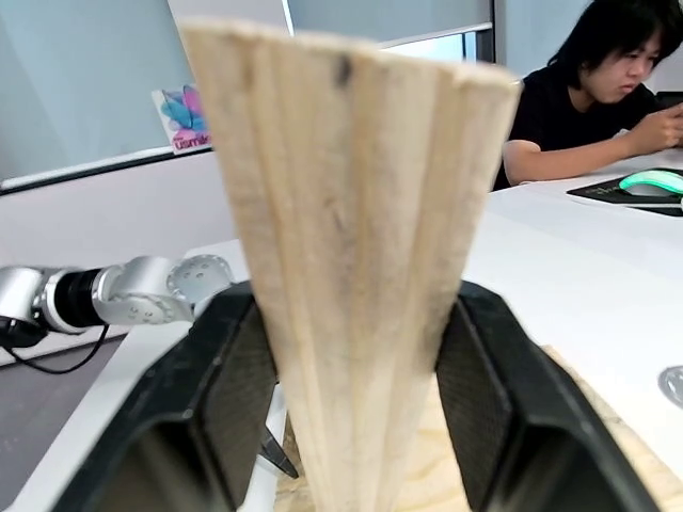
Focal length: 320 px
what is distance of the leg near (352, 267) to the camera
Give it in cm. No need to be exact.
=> Its depth is about 6cm.
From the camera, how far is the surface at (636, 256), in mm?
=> Somewhere near 438mm.
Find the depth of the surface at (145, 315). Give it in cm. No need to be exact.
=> Around 31cm.
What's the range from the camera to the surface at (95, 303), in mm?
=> The camera is 306mm from the surface at (95, 303).
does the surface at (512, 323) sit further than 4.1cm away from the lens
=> Yes.
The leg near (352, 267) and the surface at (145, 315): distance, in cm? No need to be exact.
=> Around 32cm, point to point.
